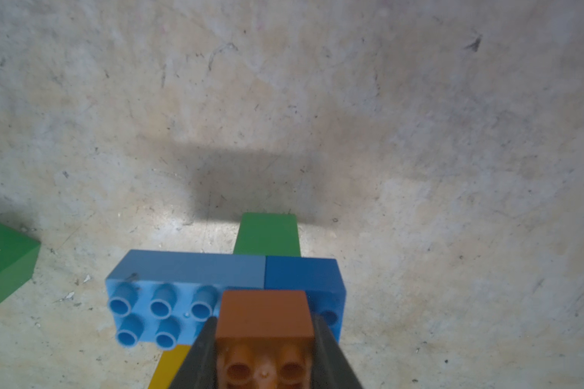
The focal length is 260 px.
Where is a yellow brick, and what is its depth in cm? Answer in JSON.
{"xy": [171, 359], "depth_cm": 17.2}
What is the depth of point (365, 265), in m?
0.162
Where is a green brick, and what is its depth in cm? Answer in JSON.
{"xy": [267, 236], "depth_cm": 13.5}
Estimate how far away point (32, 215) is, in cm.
16.4
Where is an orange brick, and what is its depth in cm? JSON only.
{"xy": [265, 332], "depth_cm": 8.0}
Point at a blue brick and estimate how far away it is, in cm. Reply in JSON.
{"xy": [166, 288], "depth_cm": 10.0}
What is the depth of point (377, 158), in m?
0.139
